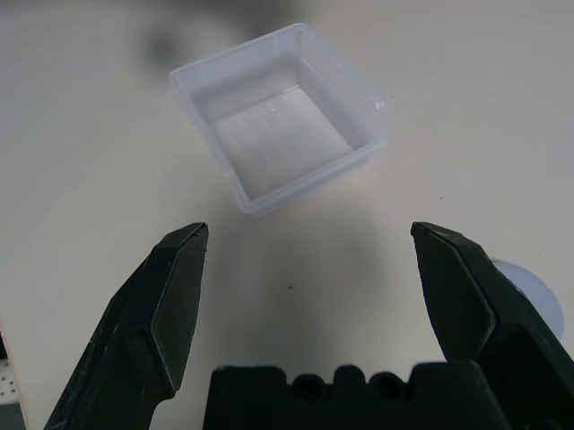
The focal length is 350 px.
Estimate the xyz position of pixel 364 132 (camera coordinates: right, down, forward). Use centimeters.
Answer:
(5.7, -5.6, 23.7)

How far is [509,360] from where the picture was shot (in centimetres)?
7.5

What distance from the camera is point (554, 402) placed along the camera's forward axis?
2.51 inches

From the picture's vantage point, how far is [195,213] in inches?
8.44

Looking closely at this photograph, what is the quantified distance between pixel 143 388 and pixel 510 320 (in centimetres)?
8.1

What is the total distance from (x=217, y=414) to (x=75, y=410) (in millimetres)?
26

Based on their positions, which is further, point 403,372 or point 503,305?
point 403,372

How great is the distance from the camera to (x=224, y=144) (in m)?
0.244

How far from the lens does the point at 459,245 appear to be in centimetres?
9.8

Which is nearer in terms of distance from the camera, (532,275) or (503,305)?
(503,305)

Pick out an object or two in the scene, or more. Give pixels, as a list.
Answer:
- box (277,134)

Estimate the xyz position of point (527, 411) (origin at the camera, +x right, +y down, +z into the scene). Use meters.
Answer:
(0.050, 0.040, 0.069)

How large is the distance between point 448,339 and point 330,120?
0.187 meters

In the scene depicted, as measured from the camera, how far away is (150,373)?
0.080 meters

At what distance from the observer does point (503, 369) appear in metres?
0.077

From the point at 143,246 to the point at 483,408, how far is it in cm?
18.6

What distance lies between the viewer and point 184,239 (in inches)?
4.25

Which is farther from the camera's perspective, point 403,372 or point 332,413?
point 403,372
